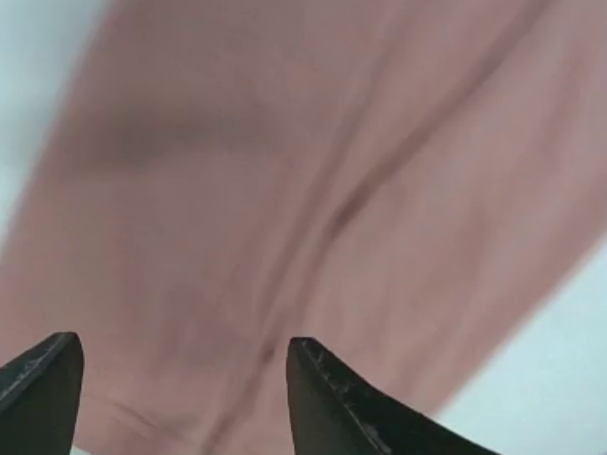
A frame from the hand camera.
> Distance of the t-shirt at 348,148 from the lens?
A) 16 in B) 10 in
B)
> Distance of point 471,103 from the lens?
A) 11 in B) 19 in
A)
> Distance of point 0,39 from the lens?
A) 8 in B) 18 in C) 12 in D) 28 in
A)
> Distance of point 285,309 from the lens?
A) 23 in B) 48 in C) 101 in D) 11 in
D)
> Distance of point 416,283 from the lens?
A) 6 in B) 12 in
B)
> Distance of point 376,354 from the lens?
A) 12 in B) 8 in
A)
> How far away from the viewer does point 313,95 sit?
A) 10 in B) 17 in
A)
